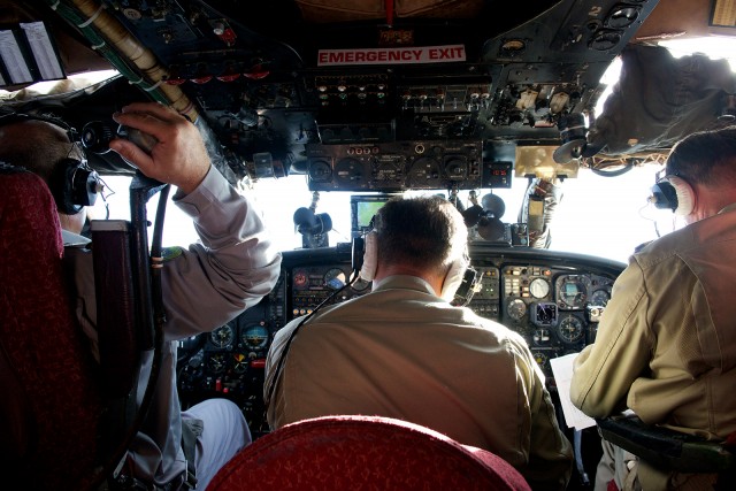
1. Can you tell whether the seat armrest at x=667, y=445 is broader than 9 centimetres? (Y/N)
N.
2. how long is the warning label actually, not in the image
~36.3 centimetres.
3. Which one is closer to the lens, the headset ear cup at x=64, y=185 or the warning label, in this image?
The headset ear cup.
